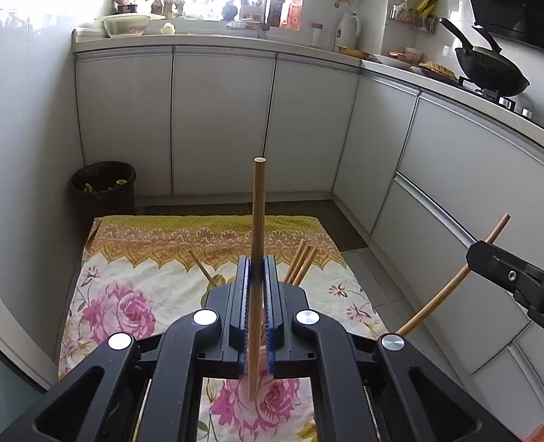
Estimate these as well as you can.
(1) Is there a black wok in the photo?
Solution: Yes, there is.
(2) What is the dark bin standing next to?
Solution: The dark bin is next to the pale cabinets, behind the floral cloth.
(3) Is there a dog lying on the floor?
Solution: No, there isn't.
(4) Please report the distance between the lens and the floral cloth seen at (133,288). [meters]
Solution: 0.484 metres or so.
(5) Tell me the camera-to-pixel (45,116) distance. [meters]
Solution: It's about 0.570 metres away.
